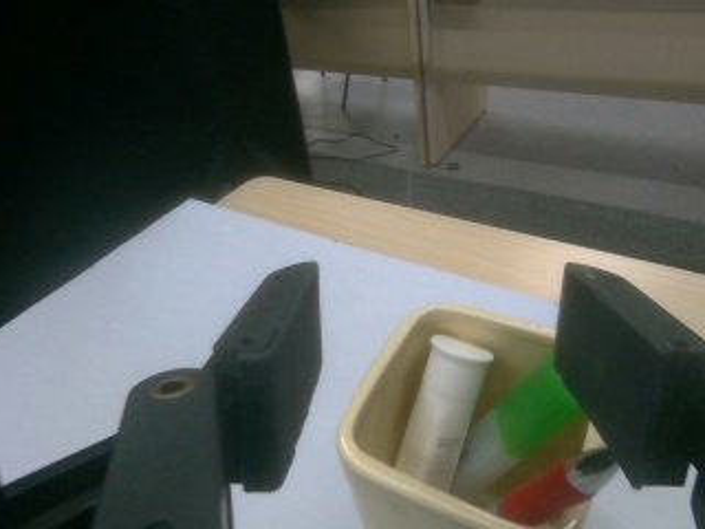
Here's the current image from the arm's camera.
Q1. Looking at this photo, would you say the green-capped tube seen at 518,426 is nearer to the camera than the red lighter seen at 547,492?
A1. No.

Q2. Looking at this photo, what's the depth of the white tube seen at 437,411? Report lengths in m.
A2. The z-distance from the camera to the white tube seen at 437,411 is 0.190 m.

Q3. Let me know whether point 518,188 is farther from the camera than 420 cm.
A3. No.

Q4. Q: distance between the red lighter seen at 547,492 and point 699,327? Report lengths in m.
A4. A string stretched from the red lighter seen at 547,492 to point 699,327 would measure 0.283 m.

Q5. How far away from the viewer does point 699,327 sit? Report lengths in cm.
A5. Point 699,327 has a depth from the camera of 32.6 cm.

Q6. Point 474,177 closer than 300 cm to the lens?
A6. Yes.

